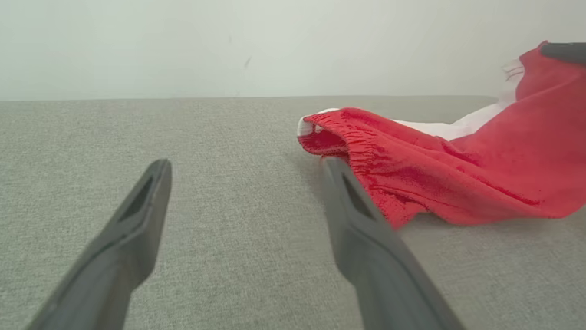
nearer the camera? point (23, 46) or the elastic waistband at (356, 153)
Answer:
The elastic waistband at (356, 153).
How far off is the elastic waistband at (356, 153) from point (232, 41) (centimeters)?
Answer:
Roughly 39.6 centimeters.
i need the depth for point (232, 41)
Measure in centimeters.
Answer:
Roughly 60.8 centimeters.
What is the distance between the camera and point (524, 215) (centimeters)?
Answer:
Roughly 31.4 centimeters.
In the actual world, point (213, 153) is how far from point (113, 58) (centimeters)?
Answer:
Roughly 33.5 centimeters.
How far is point (113, 58) from where the picture was taken (centimeters)?
Answer:
Roughly 55.0 centimeters.
Give me the direct distance from point (524, 215) to point (553, 199). Measure in centimeters.
Answer:
Roughly 3.2 centimeters.
